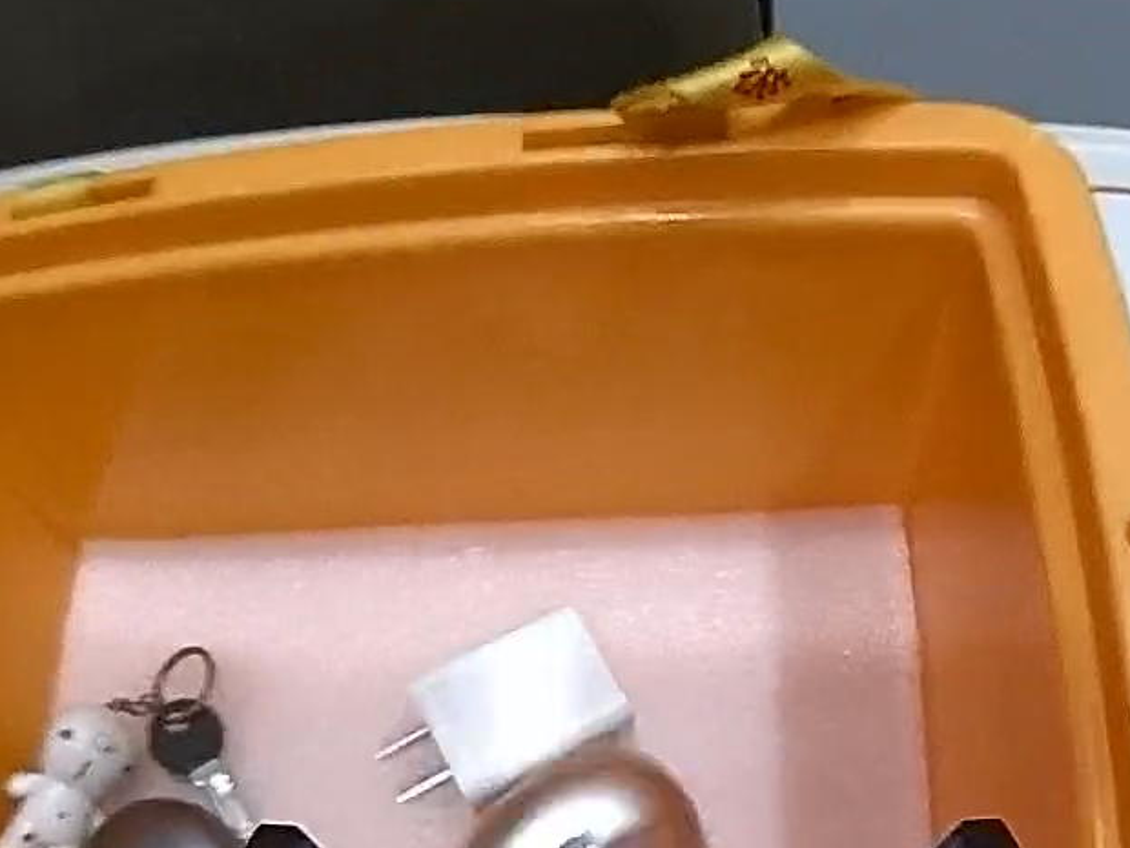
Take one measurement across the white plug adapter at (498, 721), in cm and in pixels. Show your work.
True span ≈ 3.3 cm
Edge pixels: (463, 655), (526, 772)
Apparent span = sqrt((526 - 463)^2 + (772 - 655)^2) = 133 px
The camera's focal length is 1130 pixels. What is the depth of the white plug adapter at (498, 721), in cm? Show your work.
Depth = focal length * true span / apparent span = 1130 * 3.3 / 133 = 28.0 cm
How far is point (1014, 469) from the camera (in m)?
0.193
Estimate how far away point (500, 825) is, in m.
0.252
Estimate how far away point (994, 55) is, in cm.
81.1
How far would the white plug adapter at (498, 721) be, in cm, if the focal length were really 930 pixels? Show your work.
Depth = focal length * true span / apparent span = 930 * 3.3 / 133 = 23.1 cm
